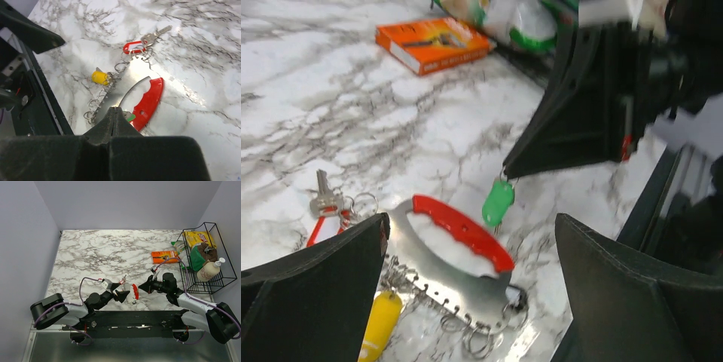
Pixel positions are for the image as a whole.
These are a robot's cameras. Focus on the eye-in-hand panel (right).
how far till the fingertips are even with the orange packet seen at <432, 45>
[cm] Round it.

39 centimeters in the pointing direction.

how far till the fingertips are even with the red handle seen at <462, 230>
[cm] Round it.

7 centimeters in the pointing direction.

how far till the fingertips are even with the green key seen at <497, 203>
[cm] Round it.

7 centimeters in the pointing direction.

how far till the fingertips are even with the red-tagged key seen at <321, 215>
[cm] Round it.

6 centimeters in the pointing direction.

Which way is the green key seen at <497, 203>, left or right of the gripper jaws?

From what I can see, right.

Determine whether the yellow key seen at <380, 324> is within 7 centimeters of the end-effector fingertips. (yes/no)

no

